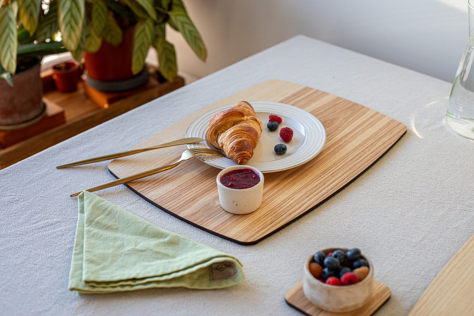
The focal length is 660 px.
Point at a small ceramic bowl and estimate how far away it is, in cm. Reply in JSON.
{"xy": [337, 292], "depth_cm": 70.6}
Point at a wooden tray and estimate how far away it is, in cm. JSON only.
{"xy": [279, 188], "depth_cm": 89.8}
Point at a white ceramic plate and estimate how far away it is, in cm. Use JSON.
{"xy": [268, 139], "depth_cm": 99.9}
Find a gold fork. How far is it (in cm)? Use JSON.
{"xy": [157, 170], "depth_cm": 92.2}
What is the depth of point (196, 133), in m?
0.992
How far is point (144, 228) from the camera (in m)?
0.822
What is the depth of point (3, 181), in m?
0.925
